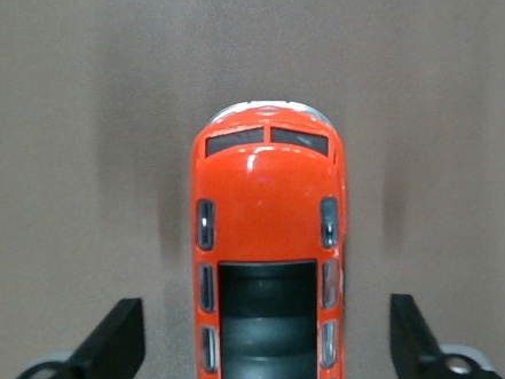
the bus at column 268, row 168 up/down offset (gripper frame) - Up by 58 millimeters
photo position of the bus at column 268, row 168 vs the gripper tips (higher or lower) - Higher
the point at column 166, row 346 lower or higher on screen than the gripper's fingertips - Lower
